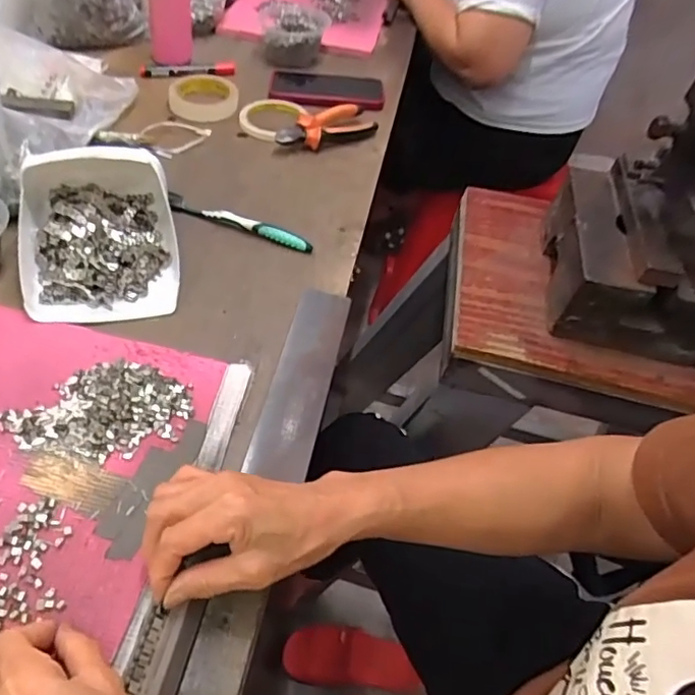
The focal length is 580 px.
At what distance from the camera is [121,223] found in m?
0.552

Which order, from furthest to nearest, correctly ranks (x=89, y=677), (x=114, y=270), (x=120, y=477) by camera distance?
(x=114, y=270) > (x=120, y=477) > (x=89, y=677)

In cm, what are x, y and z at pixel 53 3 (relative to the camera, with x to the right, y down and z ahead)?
(-44.7, -51.9, 79.2)

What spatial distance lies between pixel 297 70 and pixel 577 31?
47.0 centimetres

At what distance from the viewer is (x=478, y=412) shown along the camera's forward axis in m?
0.696

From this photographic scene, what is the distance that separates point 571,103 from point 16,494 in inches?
44.19

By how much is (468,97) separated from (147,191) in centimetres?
75.0

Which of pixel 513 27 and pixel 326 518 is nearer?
pixel 326 518

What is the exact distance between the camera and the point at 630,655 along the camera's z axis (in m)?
0.332

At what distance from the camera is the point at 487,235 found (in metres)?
0.761

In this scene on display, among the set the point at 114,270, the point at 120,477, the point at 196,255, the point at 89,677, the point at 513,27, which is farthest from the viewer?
the point at 513,27

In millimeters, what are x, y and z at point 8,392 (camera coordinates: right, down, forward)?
(-283, 37, 430)

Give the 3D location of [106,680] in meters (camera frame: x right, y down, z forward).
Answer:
(-0.130, 0.177, 0.287)

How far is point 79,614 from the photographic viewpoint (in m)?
0.342

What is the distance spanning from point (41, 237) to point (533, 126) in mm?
950

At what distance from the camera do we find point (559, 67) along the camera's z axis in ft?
3.556

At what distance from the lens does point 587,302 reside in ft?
2.046

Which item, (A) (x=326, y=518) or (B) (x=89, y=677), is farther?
(A) (x=326, y=518)

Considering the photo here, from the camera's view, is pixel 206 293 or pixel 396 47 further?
pixel 396 47

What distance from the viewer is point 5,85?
70.5 cm

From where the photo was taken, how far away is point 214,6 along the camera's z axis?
0.927 meters

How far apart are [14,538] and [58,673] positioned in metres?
0.126

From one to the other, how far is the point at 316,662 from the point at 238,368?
2.295 ft
